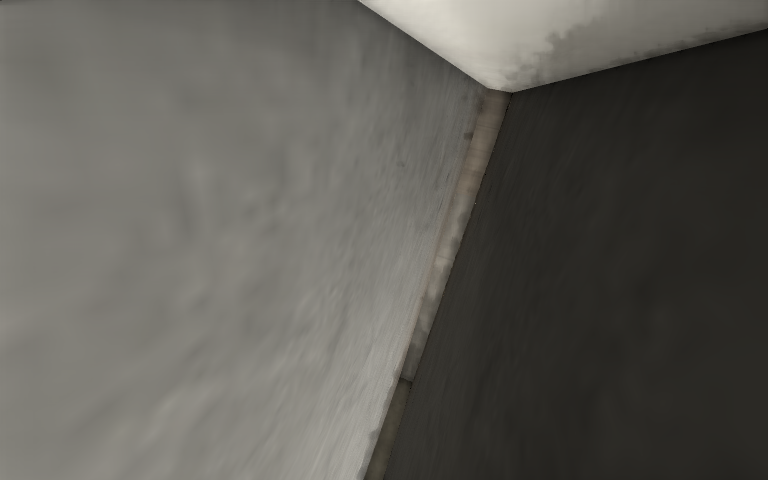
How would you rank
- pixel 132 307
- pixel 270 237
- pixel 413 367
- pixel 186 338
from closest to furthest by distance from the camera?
pixel 132 307 → pixel 186 338 → pixel 270 237 → pixel 413 367

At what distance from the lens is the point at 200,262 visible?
0.298 ft

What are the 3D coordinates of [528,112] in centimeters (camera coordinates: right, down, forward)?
(26.5, -23.4, 53.0)

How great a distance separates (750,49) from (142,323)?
0.18 meters

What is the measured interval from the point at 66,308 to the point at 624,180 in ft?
0.59

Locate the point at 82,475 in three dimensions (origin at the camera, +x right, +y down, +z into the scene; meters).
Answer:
(-0.079, 0.062, 0.076)

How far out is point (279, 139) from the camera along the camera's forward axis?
10.8 centimetres

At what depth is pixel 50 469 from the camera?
6.8 centimetres

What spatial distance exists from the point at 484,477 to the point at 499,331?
0.10 m

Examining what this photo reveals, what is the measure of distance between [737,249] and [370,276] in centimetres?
27.3

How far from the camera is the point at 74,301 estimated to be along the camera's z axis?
0.06 m

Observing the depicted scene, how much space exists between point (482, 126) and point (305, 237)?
68.22 inches

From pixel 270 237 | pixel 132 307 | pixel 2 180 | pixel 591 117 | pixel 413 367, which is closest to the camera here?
pixel 2 180

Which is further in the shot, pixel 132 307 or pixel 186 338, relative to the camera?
pixel 186 338

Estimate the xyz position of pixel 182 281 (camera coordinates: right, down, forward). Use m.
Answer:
(-0.060, 0.012, 0.087)

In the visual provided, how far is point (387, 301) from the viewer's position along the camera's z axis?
1.628 ft

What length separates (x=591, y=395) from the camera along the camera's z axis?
96mm

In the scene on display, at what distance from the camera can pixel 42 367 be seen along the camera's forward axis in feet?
0.20

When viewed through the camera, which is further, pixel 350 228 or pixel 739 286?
pixel 350 228

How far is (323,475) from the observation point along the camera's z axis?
42.8cm

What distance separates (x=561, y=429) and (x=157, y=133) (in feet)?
0.52

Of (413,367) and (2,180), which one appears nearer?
(2,180)

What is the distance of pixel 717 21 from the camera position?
7.6 cm
